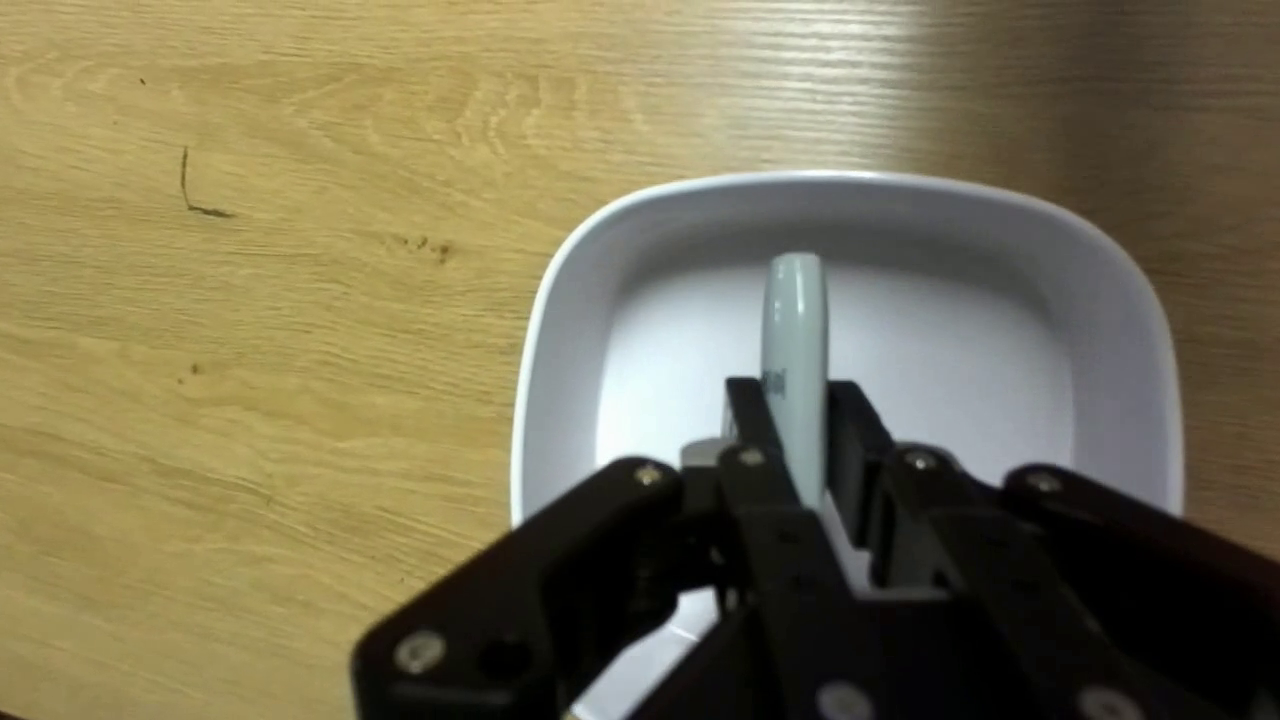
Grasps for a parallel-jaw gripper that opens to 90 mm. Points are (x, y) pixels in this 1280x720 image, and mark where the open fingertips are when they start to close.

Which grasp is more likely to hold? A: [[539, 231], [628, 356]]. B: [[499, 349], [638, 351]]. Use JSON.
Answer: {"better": "B", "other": "off_balance"}

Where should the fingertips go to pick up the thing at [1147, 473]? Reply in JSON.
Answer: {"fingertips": [[790, 151], [797, 251]]}

